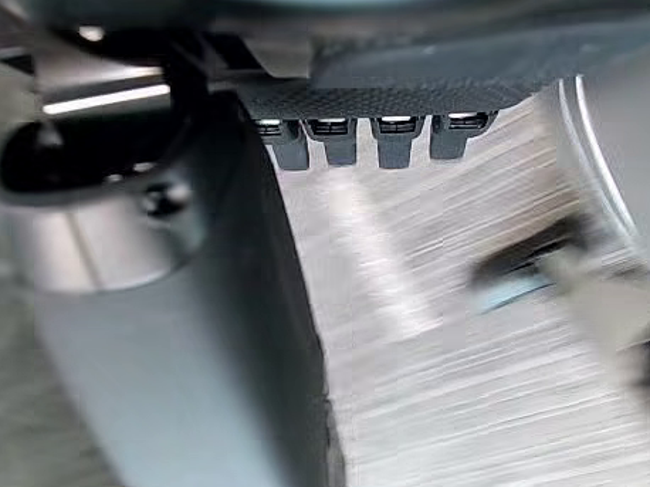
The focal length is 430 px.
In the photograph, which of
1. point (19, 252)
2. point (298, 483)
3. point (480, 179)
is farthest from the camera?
point (480, 179)

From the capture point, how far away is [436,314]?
2.276 feet

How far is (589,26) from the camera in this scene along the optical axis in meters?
0.049

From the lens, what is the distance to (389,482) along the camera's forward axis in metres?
0.812

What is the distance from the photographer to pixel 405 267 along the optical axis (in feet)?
2.258

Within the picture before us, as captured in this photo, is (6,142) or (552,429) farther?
(552,429)

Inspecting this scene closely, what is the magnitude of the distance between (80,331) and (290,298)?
2.7 centimetres

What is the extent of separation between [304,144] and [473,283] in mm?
581

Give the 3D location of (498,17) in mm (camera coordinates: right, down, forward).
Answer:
(20, -26, 48)

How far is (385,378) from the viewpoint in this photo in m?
0.756

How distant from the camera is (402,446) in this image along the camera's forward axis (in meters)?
0.783

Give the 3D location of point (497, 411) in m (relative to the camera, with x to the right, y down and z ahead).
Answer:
(0.290, 0.283, 0.708)

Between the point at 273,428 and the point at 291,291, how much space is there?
0.020 meters

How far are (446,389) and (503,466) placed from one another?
0.172 metres

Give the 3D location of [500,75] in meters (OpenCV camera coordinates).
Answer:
(0.026, -0.025, 0.062)

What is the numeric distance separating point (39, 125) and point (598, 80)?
164 mm

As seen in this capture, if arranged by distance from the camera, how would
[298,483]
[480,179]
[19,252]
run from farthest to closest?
[480,179], [298,483], [19,252]

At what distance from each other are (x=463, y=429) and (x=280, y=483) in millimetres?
769

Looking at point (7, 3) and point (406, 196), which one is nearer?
point (7, 3)

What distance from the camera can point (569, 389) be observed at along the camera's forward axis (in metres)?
0.660

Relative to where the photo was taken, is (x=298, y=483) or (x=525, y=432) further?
(x=525, y=432)

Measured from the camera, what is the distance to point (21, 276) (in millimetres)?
48

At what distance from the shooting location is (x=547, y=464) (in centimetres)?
70.6
